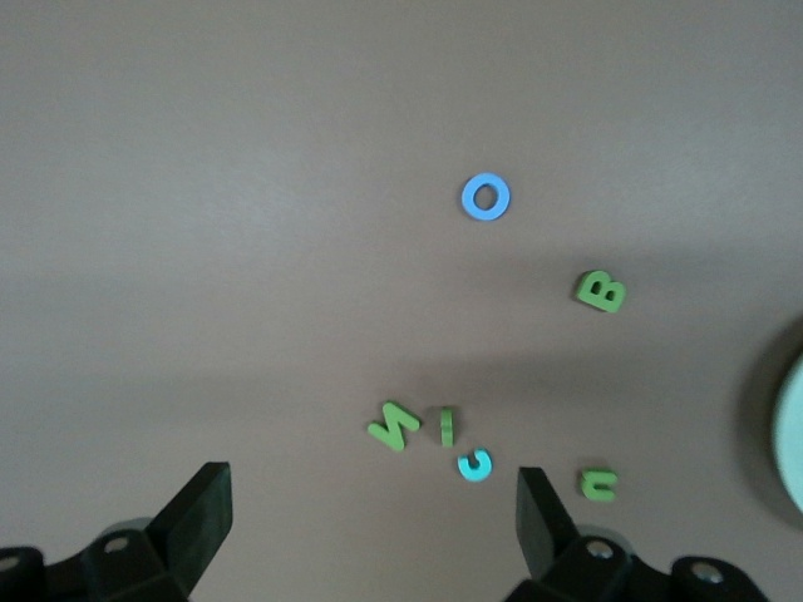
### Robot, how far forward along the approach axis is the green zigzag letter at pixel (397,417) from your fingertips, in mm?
203 mm

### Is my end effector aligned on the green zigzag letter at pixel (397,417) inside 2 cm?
no

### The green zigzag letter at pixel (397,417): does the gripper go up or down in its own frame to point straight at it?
down

